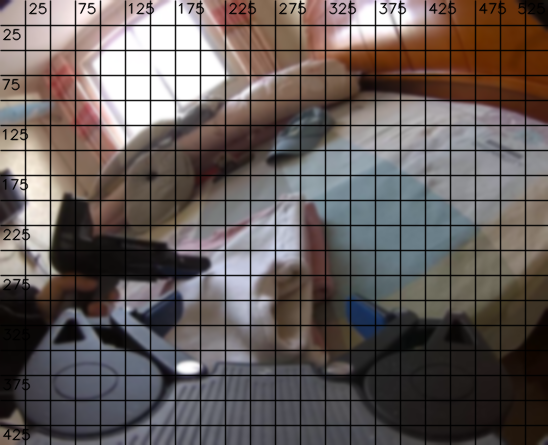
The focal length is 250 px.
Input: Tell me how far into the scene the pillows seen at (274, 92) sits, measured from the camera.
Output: Around 2.9 ft.
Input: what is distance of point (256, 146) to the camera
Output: Around 3.2 ft.
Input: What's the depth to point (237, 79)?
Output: Around 7.5 ft.
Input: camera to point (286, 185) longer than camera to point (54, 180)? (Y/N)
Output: N.
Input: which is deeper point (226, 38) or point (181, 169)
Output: Point (226, 38).
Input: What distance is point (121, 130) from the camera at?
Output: Around 8.1 ft.
